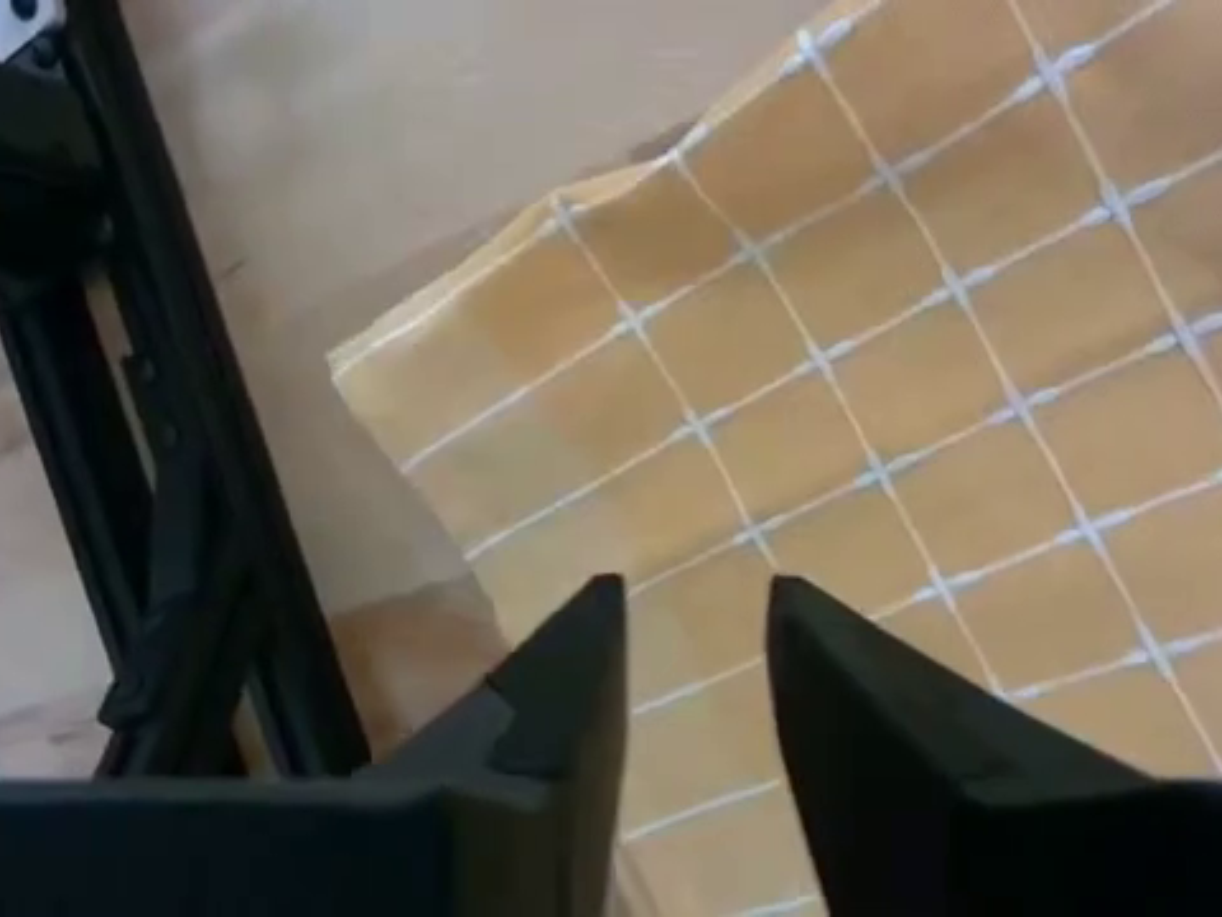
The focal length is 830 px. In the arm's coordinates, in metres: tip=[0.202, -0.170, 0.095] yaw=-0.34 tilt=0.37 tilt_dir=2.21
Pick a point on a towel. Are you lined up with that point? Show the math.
Towel: at (1024, 332)
Going straight down, the gripper lands at: (793, 485)
Error right in the image ≈ 0.052 m
Error up in the image ≈ 0.037 m
Image right, in the arm's axes = (cos(yaw), sin(yaw)) = (cos(-0.34), sin(-0.34)) = (0.943, -0.333)
Image up, in the arm's axes = (-sin(yaw), cos(yaw)) = (0.333, 0.943)
Move = error right · image right + error up · image up = 0.052 · (0.943, -0.333) + 0.037 · (0.333, 0.943) = (0.061, 0.018) m
Target = tip + move = (0.202, -0.170) + (0.061, 0.018) = (0.263, -0.152) m
Distance to move = √(0.061² + 0.018²) = 0.064 m
Lined up (within 0.02 m)? 0.064 ≥ 0.02, so no
